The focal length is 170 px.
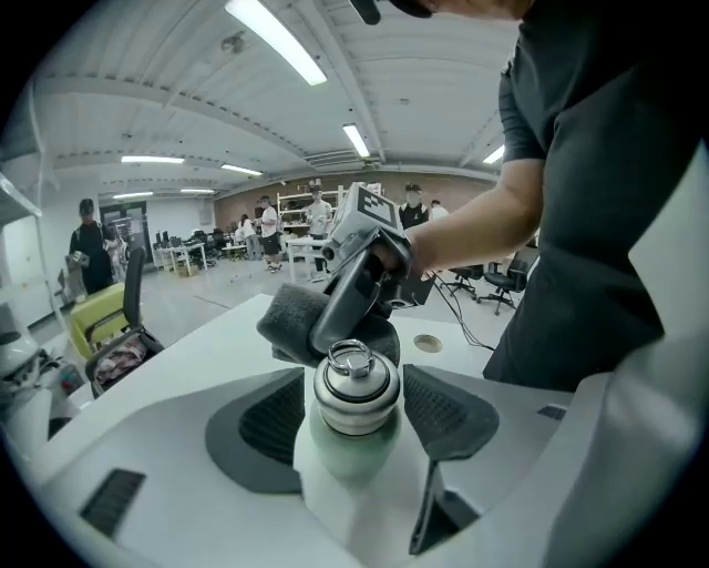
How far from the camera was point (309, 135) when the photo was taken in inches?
104.57

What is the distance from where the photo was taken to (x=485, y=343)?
138.7cm

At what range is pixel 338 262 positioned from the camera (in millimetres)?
206

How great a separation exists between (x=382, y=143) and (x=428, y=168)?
1221 mm

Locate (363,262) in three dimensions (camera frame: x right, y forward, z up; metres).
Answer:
(0.010, 0.158, 0.022)

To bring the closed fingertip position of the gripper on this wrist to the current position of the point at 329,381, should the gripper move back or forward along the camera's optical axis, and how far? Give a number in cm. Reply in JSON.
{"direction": "back", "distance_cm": 2.9}

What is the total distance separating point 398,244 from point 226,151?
4.82m

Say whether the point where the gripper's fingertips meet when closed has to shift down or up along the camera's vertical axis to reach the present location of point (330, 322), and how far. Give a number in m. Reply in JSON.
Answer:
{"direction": "up", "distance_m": 0.024}

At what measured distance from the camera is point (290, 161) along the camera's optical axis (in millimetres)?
3775

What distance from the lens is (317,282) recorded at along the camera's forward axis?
9.522 ft

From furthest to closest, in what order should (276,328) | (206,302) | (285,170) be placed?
(285,170) > (206,302) > (276,328)

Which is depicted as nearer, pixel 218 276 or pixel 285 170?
pixel 218 276

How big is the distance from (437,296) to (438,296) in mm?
19

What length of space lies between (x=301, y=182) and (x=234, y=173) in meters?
2.15

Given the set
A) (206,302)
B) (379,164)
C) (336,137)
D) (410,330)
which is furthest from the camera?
(379,164)

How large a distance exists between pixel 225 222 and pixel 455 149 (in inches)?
282.56

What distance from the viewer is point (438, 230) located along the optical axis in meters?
0.21

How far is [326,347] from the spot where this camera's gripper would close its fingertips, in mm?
34

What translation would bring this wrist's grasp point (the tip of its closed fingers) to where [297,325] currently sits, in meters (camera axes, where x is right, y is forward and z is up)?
(-0.053, 0.018, 0.021)

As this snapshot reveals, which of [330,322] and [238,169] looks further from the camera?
[238,169]

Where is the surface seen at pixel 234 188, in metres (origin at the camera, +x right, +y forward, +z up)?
(-4.084, 4.561, 3.341)

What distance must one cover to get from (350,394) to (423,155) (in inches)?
190.49

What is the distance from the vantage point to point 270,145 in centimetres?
283.1

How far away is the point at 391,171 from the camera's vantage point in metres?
3.67

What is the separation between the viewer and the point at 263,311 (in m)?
0.43

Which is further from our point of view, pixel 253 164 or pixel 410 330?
pixel 253 164

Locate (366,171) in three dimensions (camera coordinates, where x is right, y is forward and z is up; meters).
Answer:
(0.331, 3.840, 2.946)
